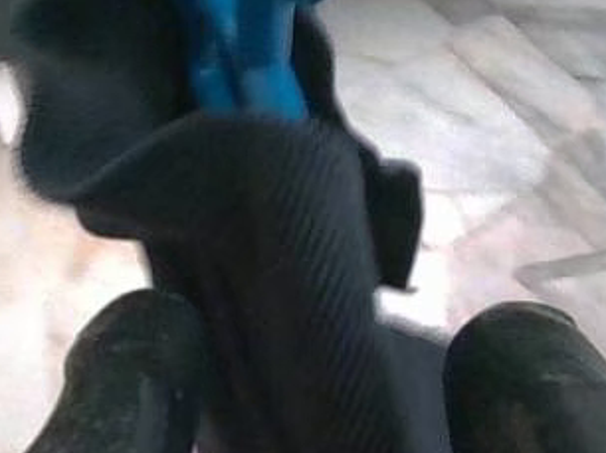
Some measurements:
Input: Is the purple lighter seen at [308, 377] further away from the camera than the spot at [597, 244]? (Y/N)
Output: I'd need a view that shows the purple lighter, and this one doesn't.
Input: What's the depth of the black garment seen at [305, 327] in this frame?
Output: ~0.089 m
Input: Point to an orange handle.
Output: I don't see the orange handle anywhere in the frame.
